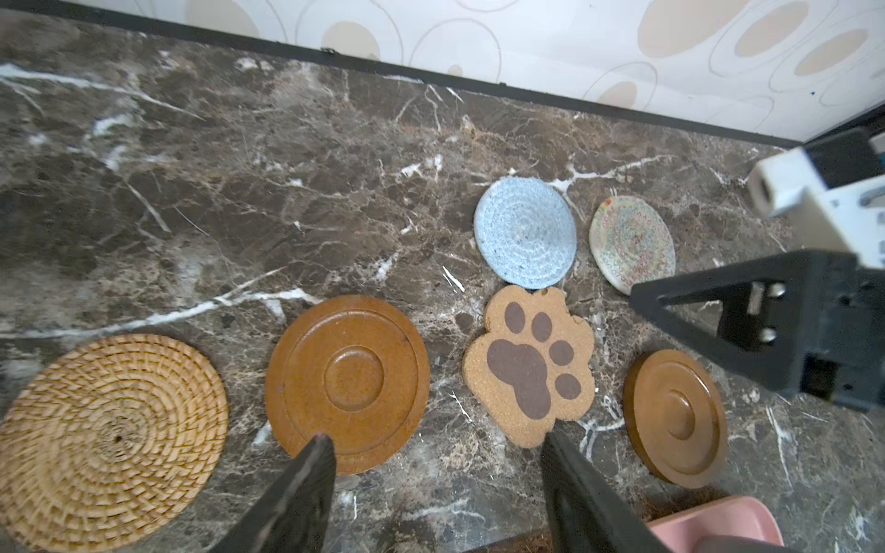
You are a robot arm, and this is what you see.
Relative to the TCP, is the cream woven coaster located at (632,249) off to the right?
Yes
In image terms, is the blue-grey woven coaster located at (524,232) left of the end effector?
No
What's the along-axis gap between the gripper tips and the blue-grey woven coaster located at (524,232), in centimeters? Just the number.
21.5
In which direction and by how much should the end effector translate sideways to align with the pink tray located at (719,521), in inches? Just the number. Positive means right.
9.7
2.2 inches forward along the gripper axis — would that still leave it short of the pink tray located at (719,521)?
Yes
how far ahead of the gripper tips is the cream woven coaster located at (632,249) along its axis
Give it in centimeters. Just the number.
23.8
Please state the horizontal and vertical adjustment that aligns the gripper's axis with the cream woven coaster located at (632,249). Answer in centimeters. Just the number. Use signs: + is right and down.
(20.6, 3.4)
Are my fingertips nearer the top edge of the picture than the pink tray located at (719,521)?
Yes
